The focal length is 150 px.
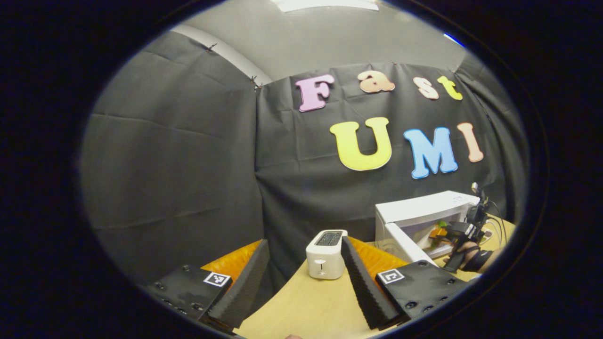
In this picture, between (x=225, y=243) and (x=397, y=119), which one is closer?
(x=225, y=243)

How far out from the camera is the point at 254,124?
997 mm

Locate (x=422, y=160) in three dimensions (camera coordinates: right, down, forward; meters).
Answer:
(0.712, -0.075, 0.674)

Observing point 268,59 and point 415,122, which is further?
point 268,59

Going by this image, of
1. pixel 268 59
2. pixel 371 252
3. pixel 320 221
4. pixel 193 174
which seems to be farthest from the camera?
pixel 268 59

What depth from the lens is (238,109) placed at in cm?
87.7

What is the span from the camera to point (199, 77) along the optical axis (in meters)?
0.567

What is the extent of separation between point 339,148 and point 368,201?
14.66 inches

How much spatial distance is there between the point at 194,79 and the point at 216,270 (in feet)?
3.262

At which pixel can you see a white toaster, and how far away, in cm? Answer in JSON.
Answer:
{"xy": [325, 256], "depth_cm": 42.7}

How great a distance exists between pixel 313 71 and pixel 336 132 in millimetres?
717

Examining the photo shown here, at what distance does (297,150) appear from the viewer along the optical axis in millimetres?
889

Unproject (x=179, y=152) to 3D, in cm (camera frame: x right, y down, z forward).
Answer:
(-52.7, -9.4, 49.1)

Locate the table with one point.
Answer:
[306,306]

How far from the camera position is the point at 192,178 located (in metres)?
0.533

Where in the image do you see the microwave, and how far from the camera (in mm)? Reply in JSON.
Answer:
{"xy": [424, 209], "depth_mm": 399}

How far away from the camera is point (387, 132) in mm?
759

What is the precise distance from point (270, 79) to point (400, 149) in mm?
2599

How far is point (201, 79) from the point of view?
0.586m

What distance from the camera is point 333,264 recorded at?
1.375 ft
